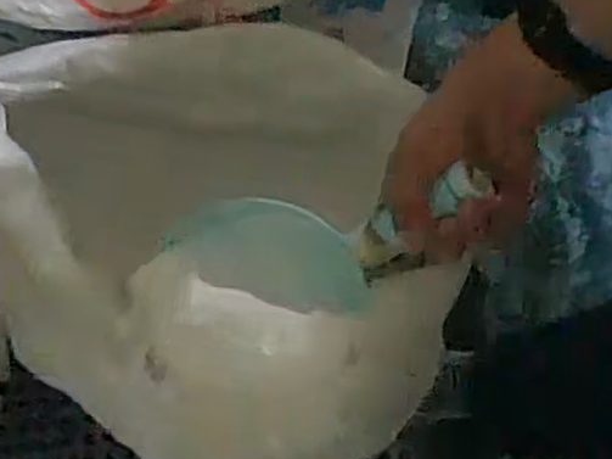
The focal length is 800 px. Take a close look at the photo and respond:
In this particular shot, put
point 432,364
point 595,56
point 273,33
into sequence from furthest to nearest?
point 273,33 → point 432,364 → point 595,56

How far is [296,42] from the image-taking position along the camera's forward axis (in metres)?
0.649

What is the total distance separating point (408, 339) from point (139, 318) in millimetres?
177

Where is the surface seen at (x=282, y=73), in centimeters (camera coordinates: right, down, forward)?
(-1.9, -13.3, 67.0)

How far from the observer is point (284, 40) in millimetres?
646

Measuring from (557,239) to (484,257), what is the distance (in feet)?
0.149

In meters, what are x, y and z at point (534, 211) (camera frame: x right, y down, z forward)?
(0.142, -0.012, 0.507)

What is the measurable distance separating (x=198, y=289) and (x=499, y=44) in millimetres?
260

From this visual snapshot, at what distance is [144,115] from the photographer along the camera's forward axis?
27.68 inches

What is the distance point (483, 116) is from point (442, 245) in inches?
3.37

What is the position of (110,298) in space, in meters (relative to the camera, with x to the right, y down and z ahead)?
(-0.140, 0.049, 0.574)

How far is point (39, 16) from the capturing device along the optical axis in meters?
0.609

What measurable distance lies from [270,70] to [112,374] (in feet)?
0.915

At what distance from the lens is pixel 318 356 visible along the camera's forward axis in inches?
20.15

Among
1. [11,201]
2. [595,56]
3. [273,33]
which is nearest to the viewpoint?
[595,56]

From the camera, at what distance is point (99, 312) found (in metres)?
0.563

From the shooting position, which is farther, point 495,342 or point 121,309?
point 121,309

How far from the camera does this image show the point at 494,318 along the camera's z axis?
0.516 meters

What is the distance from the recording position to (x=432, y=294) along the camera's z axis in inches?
20.30

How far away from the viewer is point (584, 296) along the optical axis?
50.9 centimetres

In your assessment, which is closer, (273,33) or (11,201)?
(11,201)

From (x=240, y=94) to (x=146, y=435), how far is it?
29.5 centimetres

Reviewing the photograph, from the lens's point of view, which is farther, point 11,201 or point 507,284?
point 11,201
